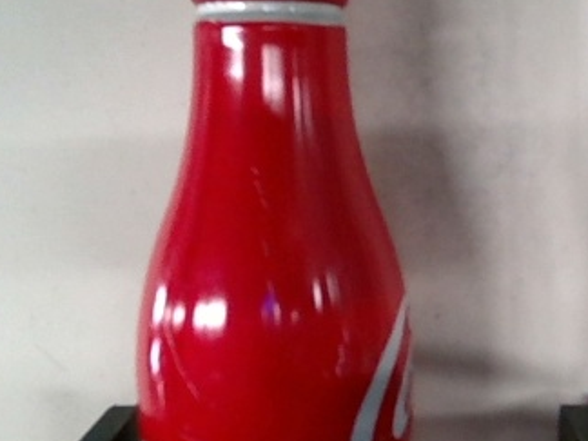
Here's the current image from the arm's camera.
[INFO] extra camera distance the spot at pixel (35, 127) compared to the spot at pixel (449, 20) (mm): 46
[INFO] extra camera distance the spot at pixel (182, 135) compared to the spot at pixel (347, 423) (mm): 55
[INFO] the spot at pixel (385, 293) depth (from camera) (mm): 136
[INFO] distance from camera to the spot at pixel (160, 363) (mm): 134
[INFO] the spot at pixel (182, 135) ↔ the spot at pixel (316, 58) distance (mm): 64
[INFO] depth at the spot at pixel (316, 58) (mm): 131
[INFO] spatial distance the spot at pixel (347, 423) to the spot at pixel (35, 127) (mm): 125
